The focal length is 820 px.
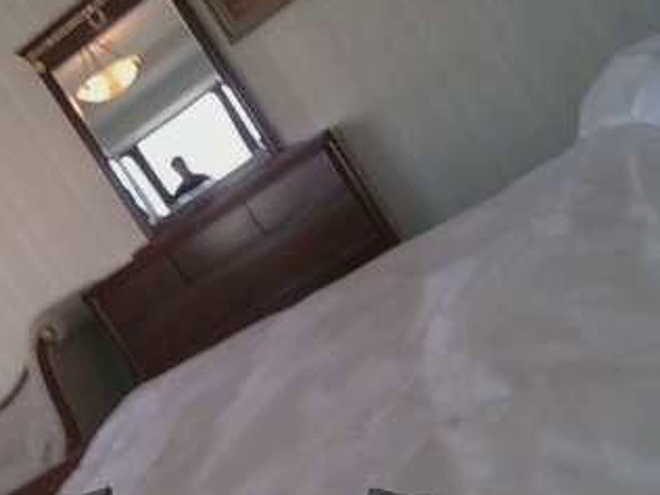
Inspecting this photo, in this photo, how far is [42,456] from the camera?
3115mm

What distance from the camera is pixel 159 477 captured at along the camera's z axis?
0.926 meters

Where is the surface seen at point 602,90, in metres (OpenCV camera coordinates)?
(0.458, -0.263, 1.517)

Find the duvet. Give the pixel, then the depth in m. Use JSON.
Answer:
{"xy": [590, 343], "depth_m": 0.638}

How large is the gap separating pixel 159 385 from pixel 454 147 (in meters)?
2.205

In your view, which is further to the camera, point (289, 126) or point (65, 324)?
point (289, 126)

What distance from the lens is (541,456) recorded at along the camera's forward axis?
534 millimetres

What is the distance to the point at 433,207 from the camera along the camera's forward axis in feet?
11.497

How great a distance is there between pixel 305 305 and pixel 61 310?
186.9cm

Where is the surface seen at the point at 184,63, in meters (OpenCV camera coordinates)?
(-0.610, -0.761, 3.442)

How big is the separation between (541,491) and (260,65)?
3120 millimetres

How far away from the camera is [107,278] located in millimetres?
3149

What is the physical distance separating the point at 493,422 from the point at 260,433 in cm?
35.8

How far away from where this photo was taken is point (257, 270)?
3.110 metres

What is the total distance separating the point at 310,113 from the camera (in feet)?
11.414

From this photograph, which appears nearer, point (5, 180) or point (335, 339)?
point (335, 339)

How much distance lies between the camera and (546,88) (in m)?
3.408

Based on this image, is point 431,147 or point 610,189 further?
point 431,147
